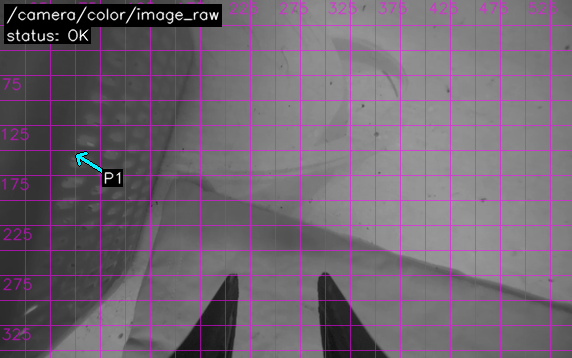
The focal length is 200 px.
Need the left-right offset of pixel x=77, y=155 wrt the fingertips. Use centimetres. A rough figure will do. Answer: left 7 cm
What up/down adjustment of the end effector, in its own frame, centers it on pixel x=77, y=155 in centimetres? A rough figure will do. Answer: up 6 cm
